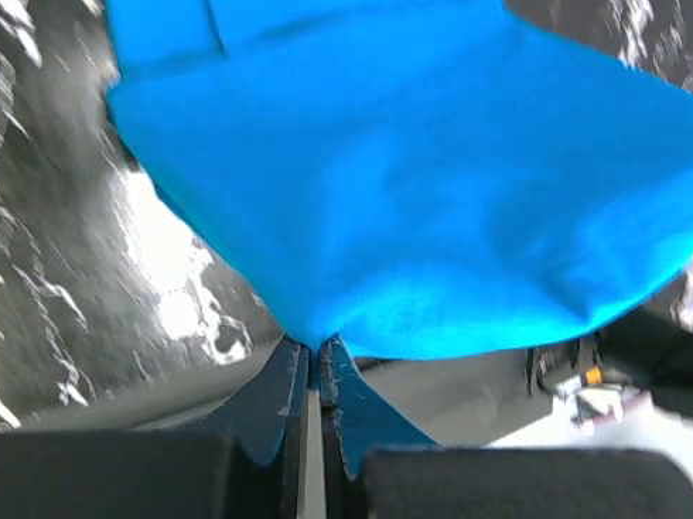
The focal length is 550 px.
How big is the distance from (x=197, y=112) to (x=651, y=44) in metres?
0.360

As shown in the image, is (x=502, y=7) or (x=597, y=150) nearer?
(x=597, y=150)

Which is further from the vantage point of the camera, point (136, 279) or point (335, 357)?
point (136, 279)

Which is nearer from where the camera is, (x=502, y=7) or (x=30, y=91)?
(x=30, y=91)

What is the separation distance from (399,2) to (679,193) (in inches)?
7.00

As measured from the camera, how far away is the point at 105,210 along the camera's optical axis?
0.879 ft

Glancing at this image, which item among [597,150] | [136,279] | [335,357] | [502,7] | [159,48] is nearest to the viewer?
[335,357]

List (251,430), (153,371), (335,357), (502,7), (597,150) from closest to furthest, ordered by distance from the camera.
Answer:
(251,430)
(335,357)
(597,150)
(153,371)
(502,7)

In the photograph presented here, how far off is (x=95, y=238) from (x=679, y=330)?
44.0cm

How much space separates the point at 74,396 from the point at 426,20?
27.8 centimetres

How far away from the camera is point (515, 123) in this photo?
0.831ft

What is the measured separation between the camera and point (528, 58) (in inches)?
11.12

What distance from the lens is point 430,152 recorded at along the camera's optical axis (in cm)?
24.0

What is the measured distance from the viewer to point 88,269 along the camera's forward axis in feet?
0.894

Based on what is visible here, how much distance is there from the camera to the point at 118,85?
250mm

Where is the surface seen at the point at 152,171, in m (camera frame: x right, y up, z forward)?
(-0.083, 0.038, 0.233)

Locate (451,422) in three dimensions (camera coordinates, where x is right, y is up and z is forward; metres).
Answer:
(0.084, -0.130, 0.440)

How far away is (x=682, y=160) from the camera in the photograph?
211 mm

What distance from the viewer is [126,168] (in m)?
0.267

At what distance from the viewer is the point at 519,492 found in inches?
1.29

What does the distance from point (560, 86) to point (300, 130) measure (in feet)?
0.411

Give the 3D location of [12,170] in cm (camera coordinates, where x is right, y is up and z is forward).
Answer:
(-15.2, 4.0, 24.3)

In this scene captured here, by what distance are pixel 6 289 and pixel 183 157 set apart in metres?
0.116
